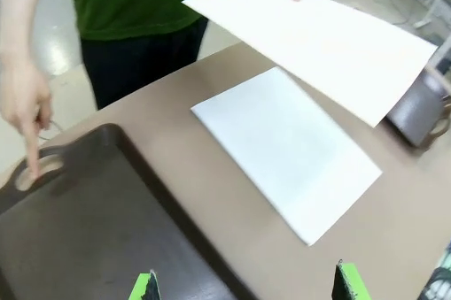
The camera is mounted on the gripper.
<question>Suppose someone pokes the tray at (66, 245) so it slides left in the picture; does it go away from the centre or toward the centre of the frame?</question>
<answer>away from the centre</answer>
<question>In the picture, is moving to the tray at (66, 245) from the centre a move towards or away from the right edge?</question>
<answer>away from</answer>
